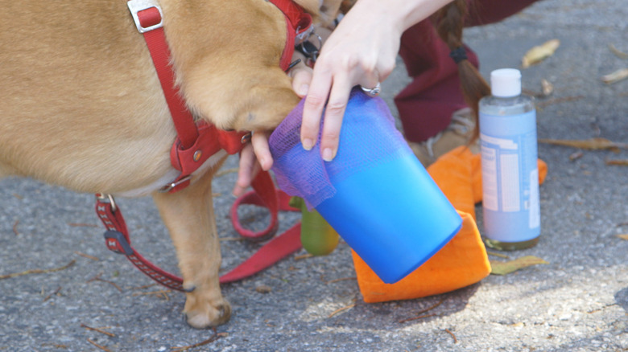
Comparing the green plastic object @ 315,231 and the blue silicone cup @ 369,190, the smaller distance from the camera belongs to the blue silicone cup.
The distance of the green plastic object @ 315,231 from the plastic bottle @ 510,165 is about 221 mm.
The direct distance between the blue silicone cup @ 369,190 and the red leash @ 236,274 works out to 286 mm.
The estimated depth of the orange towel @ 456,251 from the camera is 978 mm.
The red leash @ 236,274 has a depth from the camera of 1075 mm.
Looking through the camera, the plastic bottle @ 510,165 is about 1053 mm away.
